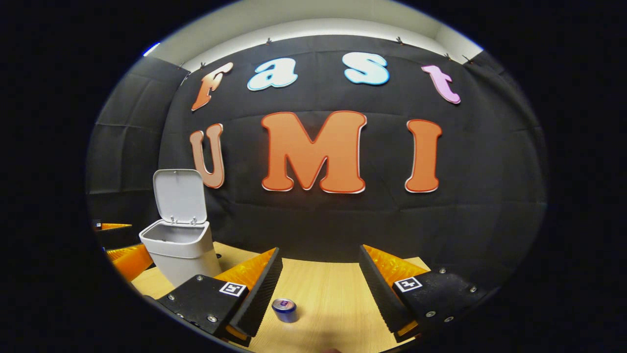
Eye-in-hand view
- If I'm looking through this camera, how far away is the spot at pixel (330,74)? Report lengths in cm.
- Its depth is about 46.7cm.
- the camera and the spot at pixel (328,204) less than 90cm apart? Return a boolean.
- True
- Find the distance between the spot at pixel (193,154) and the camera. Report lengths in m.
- It's about 0.583m away.
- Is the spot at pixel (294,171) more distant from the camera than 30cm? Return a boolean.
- True
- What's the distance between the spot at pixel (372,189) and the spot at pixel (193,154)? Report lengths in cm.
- approx 79.8cm
